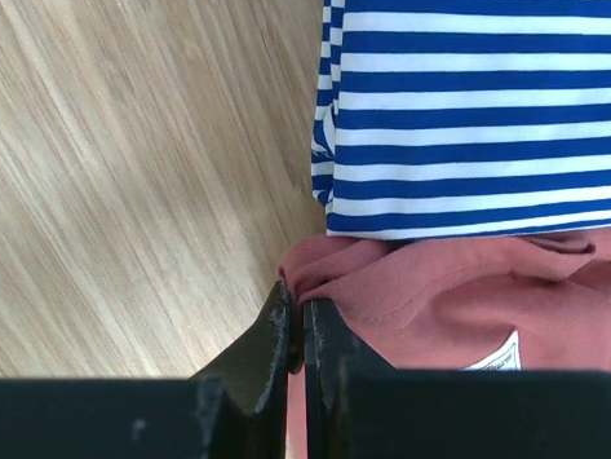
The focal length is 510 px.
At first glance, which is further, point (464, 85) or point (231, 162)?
point (231, 162)

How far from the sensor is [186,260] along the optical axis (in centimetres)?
17.4

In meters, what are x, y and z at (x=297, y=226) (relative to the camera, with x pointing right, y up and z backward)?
(-0.003, 0.001, -0.176)

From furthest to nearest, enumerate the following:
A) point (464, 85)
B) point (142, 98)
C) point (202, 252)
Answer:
point (202, 252)
point (142, 98)
point (464, 85)

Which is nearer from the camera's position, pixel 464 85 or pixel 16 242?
pixel 464 85

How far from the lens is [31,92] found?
0.480ft

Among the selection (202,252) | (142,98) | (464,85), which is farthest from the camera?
(202,252)

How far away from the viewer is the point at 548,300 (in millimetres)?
177

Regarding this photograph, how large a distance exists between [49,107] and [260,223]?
7.2 cm

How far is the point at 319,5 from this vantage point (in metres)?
0.150

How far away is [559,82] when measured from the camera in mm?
137

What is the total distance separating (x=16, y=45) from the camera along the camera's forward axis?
0.141m

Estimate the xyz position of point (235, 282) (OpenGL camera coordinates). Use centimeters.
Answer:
(-2.5, -1.9, -18.0)

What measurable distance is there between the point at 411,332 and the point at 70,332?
11.8 cm

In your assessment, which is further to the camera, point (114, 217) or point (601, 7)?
point (114, 217)

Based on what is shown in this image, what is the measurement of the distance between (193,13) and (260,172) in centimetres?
5.1

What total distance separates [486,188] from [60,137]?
126 mm

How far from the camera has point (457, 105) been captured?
0.435ft

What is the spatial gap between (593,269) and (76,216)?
0.188 m

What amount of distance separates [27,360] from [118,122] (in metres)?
0.092

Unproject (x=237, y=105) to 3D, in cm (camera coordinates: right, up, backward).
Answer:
(-2.1, 3.8, -15.7)

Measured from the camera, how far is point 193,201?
0.546ft

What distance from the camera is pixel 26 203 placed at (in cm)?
15.8
